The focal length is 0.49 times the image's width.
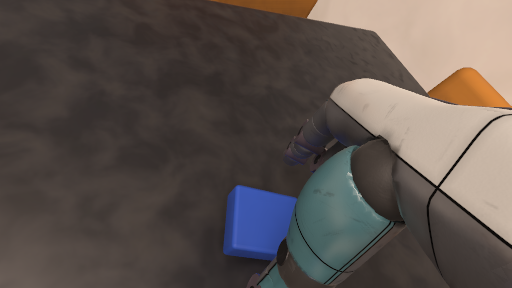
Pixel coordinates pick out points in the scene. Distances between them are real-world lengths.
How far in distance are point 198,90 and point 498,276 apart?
0.318 meters

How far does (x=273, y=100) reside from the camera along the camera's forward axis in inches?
15.18

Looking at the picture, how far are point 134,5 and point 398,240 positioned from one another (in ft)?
1.578

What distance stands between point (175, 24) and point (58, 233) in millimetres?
309

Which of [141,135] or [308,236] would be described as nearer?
[308,236]

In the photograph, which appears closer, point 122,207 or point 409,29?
point 122,207

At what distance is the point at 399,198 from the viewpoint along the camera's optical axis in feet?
0.264

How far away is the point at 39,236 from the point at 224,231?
0.141 meters

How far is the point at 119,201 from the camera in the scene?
0.223m

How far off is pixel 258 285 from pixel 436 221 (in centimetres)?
10.4

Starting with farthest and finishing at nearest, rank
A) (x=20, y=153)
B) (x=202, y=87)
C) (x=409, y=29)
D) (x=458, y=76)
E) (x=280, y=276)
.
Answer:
(x=409, y=29)
(x=458, y=76)
(x=202, y=87)
(x=20, y=153)
(x=280, y=276)

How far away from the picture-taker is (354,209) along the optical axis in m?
0.091

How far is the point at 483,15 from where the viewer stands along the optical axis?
1.029 m

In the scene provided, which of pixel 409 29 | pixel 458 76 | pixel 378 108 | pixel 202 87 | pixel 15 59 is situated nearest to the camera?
pixel 378 108

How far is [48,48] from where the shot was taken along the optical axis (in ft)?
0.894

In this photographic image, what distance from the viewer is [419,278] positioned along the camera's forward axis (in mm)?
320

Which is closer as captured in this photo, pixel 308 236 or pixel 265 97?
pixel 308 236

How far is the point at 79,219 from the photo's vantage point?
0.204 metres

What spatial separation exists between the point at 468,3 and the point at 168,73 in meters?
1.313

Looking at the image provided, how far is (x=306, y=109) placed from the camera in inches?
16.09

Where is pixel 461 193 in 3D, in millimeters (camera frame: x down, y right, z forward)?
(12, 50, 63)

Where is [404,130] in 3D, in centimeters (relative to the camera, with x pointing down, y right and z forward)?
(-0.4, 4.9, 8.6)

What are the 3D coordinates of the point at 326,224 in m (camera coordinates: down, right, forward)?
(0.030, 0.026, 0.098)
